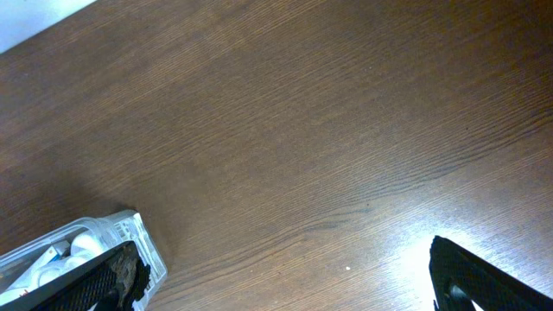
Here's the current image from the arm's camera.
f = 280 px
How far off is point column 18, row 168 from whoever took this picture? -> Approximately 0.400 m
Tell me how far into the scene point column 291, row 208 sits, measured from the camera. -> Approximately 0.379 m
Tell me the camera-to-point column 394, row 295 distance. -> Approximately 0.376 m
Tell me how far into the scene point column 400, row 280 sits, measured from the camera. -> Approximately 0.375 m
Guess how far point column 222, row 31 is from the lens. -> Approximately 0.376 m
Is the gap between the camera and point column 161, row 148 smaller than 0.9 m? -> Yes
